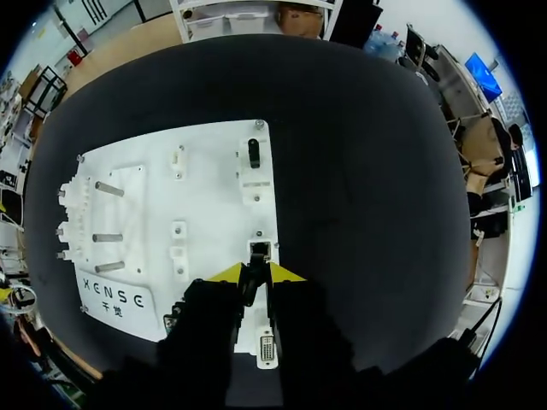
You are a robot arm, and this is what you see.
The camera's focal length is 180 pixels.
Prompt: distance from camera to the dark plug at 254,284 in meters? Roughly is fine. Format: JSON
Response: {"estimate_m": 0.09}

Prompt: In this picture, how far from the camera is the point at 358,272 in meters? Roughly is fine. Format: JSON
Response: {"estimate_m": 0.17}

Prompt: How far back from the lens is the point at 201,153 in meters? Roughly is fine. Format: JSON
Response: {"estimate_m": 0.18}

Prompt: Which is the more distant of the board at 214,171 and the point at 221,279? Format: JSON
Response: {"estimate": "board at 214,171"}

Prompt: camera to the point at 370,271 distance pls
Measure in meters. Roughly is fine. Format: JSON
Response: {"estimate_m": 0.17}

